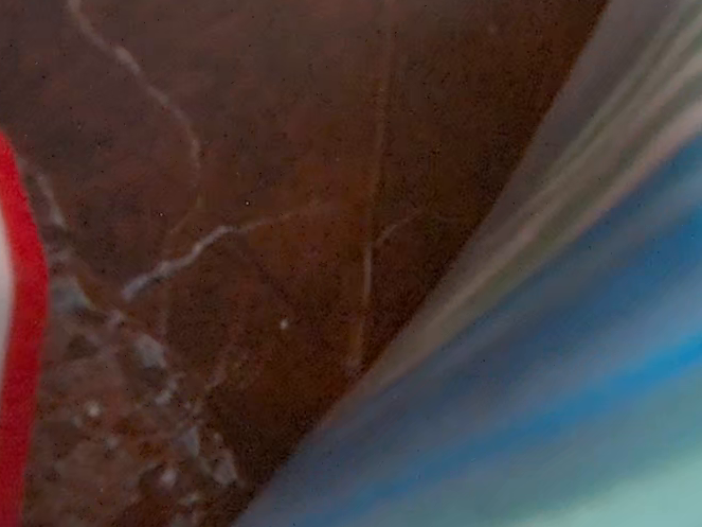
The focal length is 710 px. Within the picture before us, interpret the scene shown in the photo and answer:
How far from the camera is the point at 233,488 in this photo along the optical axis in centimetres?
8.8

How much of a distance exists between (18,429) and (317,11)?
5.5cm

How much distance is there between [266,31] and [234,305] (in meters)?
0.030

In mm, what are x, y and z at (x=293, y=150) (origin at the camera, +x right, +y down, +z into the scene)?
(-8, -12, 87)

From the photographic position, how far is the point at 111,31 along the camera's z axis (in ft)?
0.241

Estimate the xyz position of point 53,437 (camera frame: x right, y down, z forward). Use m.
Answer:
(-0.033, 0.018, 0.075)

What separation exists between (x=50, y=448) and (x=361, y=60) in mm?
56

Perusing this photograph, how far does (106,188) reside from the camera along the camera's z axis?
0.075m

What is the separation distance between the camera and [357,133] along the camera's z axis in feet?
0.300

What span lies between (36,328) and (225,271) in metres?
0.027

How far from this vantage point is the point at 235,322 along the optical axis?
0.280 ft

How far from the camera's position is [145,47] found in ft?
0.248

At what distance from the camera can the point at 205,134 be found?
0.080 m

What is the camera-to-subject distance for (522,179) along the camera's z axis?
107 millimetres

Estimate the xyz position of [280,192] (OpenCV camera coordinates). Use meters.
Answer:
(-0.009, -0.008, 0.086)

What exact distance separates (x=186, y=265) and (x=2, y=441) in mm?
28

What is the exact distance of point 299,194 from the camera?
0.088 meters
